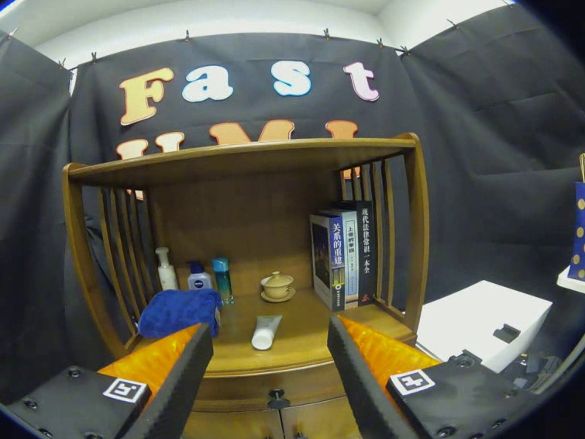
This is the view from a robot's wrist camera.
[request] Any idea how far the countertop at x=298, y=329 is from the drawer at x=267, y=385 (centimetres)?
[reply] 17.6 centimeters
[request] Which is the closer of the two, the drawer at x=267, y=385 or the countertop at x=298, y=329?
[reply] the drawer
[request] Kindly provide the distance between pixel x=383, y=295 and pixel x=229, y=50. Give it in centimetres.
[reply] 155.1 centimeters
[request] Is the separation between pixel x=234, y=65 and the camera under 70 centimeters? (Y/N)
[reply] N
